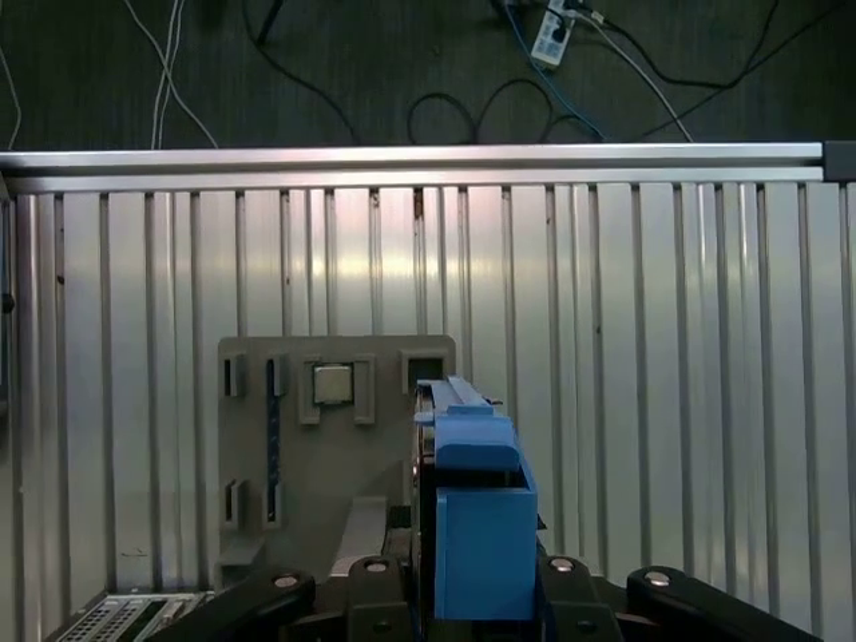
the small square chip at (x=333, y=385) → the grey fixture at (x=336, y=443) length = 5.2 centimetres
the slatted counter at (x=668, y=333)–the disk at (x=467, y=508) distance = 43.8 centimetres
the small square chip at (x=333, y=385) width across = 3.2 centimetres
